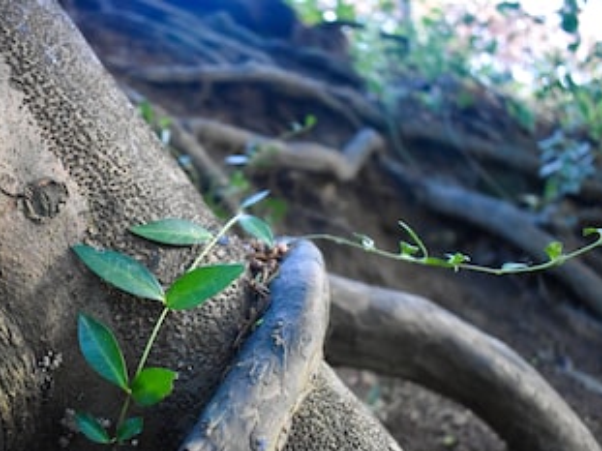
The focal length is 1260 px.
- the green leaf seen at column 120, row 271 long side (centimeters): 4.0
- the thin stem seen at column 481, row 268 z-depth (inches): 21.2
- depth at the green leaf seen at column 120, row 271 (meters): 0.499
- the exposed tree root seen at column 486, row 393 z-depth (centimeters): 75.4
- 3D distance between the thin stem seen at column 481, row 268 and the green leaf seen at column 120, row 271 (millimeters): 156
